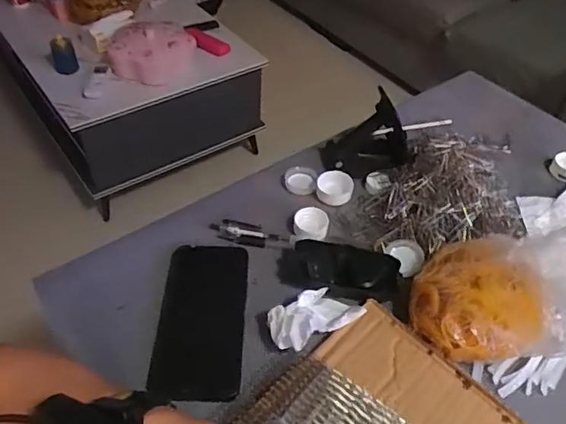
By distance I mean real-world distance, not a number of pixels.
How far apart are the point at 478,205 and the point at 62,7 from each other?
1437 mm

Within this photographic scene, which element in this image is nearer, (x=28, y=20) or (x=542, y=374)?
(x=542, y=374)

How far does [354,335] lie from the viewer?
477 millimetres

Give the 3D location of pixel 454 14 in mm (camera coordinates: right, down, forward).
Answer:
(720, -832, 2127)

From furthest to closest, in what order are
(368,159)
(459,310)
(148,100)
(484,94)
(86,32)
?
(86,32)
(148,100)
(484,94)
(368,159)
(459,310)

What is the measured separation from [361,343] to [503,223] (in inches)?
8.93

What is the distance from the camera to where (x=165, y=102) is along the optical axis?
4.385ft

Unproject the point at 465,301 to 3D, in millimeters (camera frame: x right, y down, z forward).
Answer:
(169, 82, 467)

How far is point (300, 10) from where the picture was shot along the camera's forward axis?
2.442m

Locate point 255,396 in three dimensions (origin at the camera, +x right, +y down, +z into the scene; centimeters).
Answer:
(-2.4, 15.7, 43.0)

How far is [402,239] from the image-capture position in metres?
0.557

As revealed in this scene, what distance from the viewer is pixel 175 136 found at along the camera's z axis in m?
1.398

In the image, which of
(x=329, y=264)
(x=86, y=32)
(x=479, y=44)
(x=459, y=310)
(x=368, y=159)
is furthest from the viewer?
(x=479, y=44)

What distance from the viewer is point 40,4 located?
1558mm

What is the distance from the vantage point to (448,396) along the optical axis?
0.447 meters

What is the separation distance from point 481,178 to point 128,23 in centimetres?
122.7

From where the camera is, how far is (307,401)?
1.379 ft

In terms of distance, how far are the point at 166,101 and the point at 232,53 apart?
27.0cm

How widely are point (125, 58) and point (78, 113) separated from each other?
0.207m

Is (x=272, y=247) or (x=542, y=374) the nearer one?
(x=542, y=374)

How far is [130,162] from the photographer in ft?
4.674

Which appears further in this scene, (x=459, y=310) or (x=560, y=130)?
(x=560, y=130)

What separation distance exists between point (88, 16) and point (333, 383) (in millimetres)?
1421
